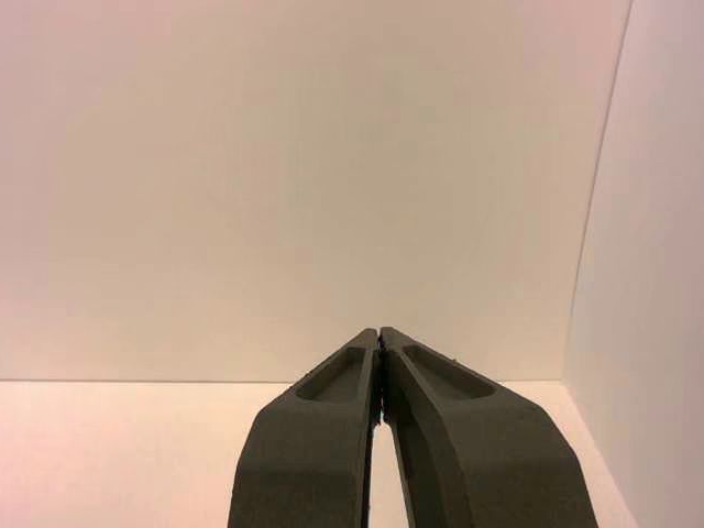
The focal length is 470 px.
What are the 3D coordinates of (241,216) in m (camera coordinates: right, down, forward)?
(-0.132, -0.057, 0.560)

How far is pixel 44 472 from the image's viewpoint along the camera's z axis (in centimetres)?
54.0

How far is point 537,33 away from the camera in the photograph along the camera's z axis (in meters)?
0.476

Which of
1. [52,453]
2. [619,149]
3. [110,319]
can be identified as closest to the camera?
[619,149]

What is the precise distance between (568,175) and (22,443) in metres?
0.738

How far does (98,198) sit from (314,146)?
0.270 metres

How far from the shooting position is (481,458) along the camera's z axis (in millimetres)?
70

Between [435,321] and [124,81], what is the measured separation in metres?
0.461

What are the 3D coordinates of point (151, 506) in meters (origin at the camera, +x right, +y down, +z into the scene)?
(-0.216, 0.262, 0.498)

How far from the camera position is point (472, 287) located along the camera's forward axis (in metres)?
0.591

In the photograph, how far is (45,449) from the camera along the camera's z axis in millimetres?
571

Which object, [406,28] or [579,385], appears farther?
[579,385]

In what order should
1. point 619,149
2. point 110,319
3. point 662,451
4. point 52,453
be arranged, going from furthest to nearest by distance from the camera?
point 110,319 > point 52,453 > point 619,149 > point 662,451

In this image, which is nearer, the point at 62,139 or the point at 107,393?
the point at 62,139

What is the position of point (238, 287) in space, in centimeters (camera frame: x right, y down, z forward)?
(-14.6, 3.0, 60.1)

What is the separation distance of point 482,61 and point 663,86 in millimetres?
168

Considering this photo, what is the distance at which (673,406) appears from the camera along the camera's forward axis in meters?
0.424

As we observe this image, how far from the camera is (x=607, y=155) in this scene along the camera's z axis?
1.683 ft

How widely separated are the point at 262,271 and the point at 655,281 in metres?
0.427

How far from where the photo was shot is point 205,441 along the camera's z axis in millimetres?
578

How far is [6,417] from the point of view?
62.2cm

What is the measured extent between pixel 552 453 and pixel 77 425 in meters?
0.687

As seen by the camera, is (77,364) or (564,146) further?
(77,364)
